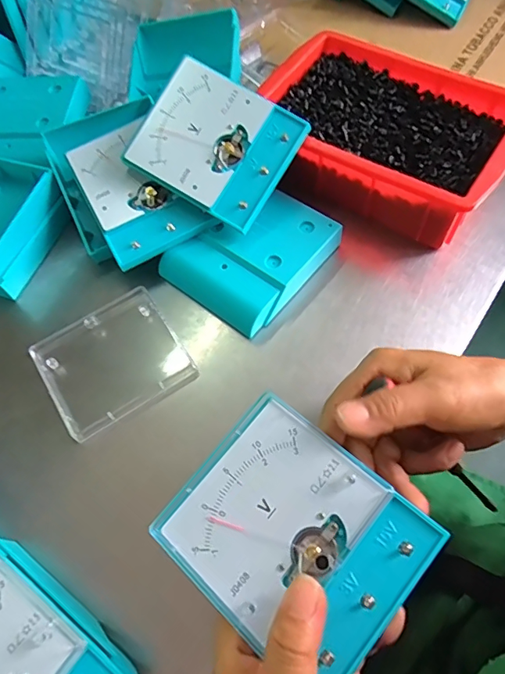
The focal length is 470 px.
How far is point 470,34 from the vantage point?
1.596ft

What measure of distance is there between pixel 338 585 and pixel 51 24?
1.898 ft

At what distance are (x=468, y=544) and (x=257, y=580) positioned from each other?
0.259 m

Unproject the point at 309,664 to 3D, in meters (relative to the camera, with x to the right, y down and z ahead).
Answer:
(0.023, 0.135, 0.193)

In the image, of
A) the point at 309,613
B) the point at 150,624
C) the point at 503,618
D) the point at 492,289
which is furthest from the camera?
the point at 492,289

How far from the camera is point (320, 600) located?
0.679 ft

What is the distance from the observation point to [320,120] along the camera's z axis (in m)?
0.401

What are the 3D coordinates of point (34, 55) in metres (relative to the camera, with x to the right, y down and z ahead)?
(-0.231, -0.297, 0.494)

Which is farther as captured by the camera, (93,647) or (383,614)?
(93,647)

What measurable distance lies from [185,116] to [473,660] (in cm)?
43.2

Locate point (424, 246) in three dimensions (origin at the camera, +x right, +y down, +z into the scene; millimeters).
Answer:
(141, -74, 383)

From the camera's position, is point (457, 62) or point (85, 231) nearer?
point (85, 231)

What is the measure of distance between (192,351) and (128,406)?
6.1 centimetres

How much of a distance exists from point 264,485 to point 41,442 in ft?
0.555

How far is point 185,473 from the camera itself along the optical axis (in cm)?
32.0

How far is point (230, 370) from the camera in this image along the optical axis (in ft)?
1.130

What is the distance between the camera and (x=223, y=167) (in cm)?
35.6

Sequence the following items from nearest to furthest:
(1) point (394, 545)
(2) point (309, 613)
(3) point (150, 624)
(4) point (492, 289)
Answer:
1. (2) point (309, 613)
2. (1) point (394, 545)
3. (3) point (150, 624)
4. (4) point (492, 289)

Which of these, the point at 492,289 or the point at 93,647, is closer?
the point at 93,647

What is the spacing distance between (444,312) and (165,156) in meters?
0.244

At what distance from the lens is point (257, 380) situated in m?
0.340

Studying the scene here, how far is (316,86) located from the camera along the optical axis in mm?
411

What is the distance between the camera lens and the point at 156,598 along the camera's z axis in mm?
282
